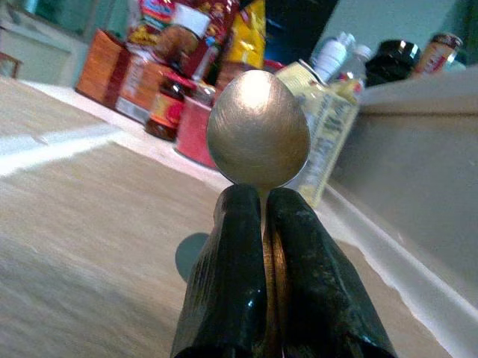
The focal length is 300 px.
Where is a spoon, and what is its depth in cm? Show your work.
Location: (258, 129)
Opposite edges: (222, 92), (293, 177)
Size in pixels = √((293 - 222)² + (177 - 92)²) = 111 px
Real size ≈ 4.7 cm
Distance = focal length · real size / size in pixels = 300 · 4.7 / 111 = 12.7 cm
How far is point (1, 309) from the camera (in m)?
0.11
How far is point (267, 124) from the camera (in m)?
0.12
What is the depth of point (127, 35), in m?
0.55
